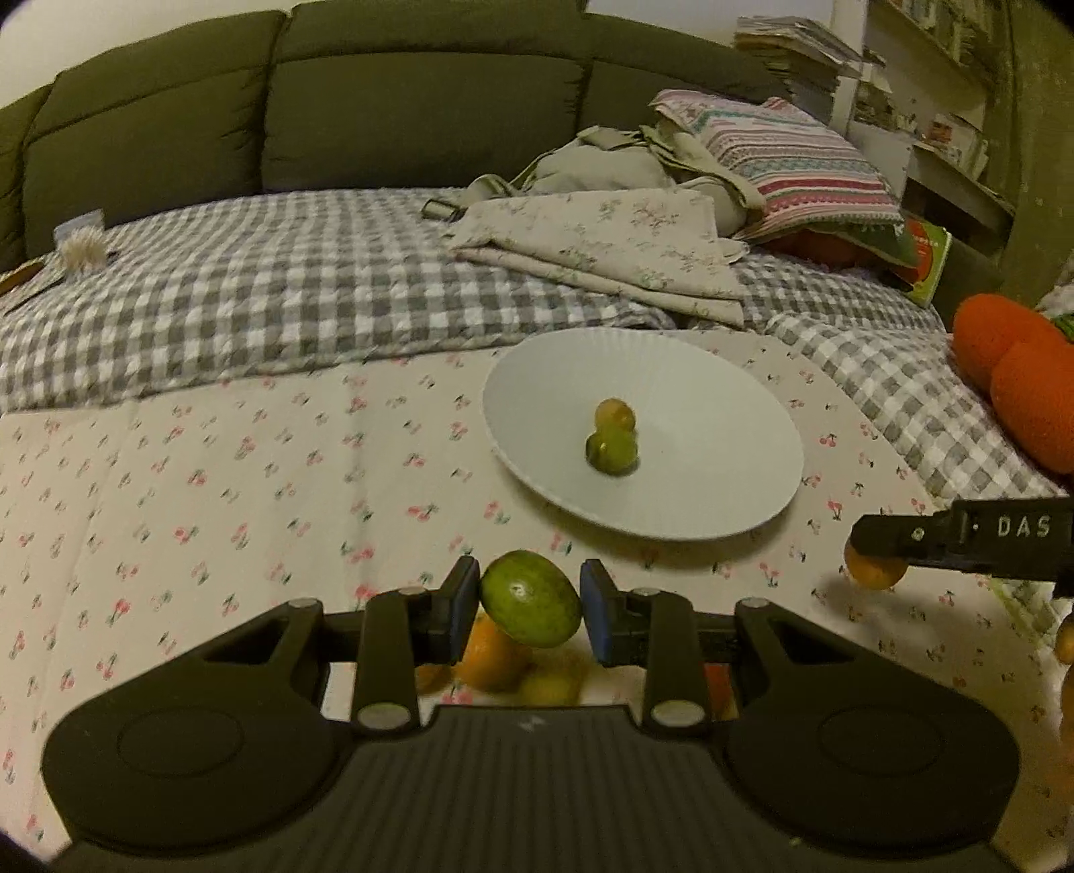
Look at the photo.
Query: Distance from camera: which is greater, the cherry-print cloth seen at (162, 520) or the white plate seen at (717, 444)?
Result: white plate
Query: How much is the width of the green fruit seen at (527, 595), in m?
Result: 0.033
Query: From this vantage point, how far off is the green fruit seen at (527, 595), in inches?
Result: 5.6
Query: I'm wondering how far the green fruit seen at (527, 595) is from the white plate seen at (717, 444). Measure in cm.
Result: 23.7
